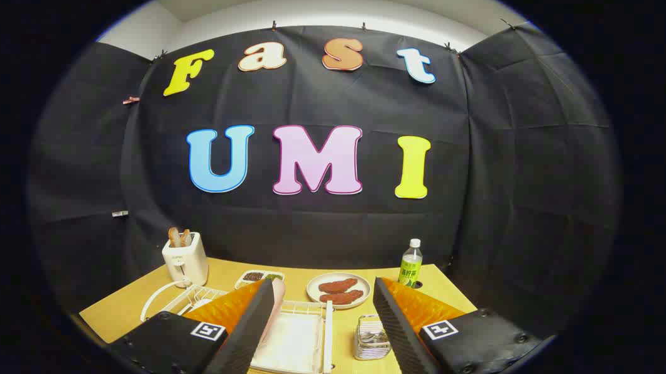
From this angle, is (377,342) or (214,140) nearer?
(377,342)

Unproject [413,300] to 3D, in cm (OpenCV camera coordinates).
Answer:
(4.8, 7.6, 9.7)

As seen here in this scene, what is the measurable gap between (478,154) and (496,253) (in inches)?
21.76

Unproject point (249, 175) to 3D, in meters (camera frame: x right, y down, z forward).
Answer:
(-0.327, -0.055, 0.757)

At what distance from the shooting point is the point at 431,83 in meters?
0.82

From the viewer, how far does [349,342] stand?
33.7 centimetres

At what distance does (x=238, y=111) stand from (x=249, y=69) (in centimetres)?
24.8

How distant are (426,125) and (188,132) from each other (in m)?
1.06

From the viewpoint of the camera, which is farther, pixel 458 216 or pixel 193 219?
pixel 458 216

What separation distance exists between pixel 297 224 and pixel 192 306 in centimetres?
53.2

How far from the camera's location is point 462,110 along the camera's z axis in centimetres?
85.1

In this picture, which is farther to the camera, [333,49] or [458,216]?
[458,216]

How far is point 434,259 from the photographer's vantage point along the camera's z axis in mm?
885

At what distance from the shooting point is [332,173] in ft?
2.60

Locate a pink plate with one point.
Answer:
(278, 299)

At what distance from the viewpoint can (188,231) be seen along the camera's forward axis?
0.59 m

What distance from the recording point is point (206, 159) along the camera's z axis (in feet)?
2.39

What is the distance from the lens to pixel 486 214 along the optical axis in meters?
0.76
